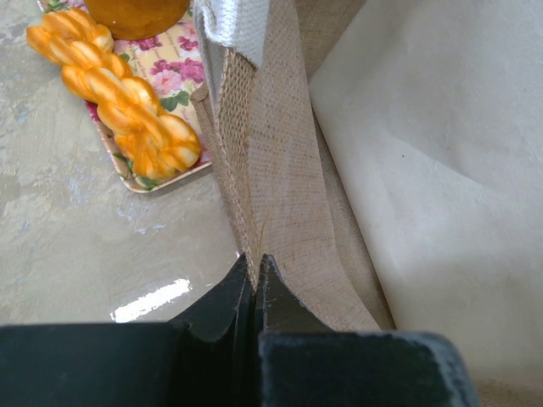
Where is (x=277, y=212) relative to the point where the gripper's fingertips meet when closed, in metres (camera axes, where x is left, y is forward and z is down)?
(-0.009, 0.020, -0.021)

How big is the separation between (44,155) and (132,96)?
0.110 m

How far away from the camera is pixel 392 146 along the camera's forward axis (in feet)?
0.957

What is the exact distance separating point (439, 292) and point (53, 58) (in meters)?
0.423

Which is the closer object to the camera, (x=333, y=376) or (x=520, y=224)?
(x=333, y=376)

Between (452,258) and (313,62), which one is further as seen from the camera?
(313,62)

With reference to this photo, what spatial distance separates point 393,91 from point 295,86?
137 millimetres

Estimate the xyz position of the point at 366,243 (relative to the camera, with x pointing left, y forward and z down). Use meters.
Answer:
(-0.090, 0.329, 0.037)

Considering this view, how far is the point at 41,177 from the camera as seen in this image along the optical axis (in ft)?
1.066

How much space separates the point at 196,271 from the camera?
1.026ft

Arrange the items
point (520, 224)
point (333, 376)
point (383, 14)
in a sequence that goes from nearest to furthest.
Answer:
point (333, 376), point (520, 224), point (383, 14)

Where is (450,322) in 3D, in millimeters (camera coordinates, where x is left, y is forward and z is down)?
(-137, 259, 92)

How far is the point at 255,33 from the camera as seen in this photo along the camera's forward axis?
0.388ft

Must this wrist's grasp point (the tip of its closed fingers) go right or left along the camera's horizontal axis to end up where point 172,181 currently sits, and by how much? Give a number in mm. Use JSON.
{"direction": "left", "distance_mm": 94}

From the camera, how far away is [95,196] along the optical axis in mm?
324

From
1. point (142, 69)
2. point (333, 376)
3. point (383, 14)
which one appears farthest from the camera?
point (142, 69)

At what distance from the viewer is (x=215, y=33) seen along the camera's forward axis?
11.0 cm

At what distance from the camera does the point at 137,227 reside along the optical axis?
12.57 inches

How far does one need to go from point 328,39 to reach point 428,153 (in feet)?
0.432

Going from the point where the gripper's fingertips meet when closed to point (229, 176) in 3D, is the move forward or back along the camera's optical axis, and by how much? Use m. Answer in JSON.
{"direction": "back", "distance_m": 0.025}

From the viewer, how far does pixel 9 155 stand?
32.9 cm

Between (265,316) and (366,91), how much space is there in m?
0.270

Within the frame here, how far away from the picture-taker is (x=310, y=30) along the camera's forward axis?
0.268 metres

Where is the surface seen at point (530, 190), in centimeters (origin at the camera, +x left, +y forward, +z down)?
(-15.8, 20.4, -1.0)

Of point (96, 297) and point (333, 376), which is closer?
point (333, 376)

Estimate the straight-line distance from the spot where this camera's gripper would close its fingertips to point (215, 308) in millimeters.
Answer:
64

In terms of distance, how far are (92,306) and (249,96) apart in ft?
0.875
